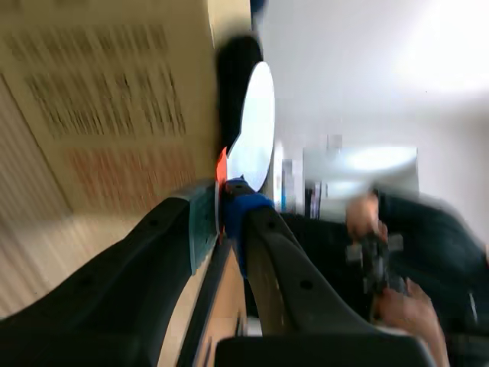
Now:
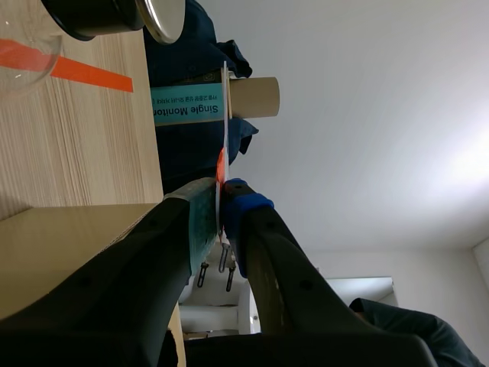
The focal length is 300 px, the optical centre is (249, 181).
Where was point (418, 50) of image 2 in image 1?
out of view
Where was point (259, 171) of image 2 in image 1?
[293, 20]
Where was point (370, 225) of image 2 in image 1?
[407, 94]
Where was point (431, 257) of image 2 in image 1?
[463, 133]
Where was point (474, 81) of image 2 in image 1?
out of view
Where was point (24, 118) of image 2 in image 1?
out of view
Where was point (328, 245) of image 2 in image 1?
[355, 117]
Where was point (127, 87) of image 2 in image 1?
out of view
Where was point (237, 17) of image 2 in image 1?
out of view
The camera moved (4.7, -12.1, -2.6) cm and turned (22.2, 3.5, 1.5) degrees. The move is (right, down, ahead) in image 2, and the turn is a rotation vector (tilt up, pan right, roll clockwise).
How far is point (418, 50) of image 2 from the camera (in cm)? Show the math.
Same point in image 1: out of view, so can't triangulate
Estimated depth ~ 95.3 cm
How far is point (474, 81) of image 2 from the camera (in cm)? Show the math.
Same point in image 1: out of view, so can't triangulate
Estimated depth ~ 103.5 cm
